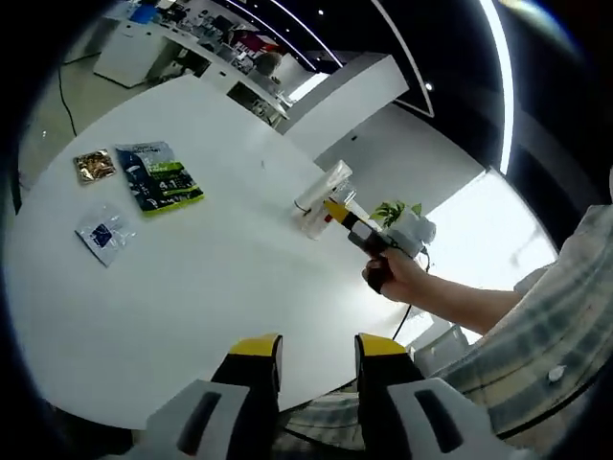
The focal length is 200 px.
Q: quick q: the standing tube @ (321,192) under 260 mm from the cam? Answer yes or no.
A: no
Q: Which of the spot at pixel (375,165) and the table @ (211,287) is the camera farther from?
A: the spot at pixel (375,165)
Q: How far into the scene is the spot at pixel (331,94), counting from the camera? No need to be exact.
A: 218 cm
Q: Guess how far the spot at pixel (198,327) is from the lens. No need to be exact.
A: 17 cm
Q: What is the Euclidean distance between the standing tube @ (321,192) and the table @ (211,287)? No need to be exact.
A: 34 cm
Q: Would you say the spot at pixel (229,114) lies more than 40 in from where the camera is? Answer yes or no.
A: no
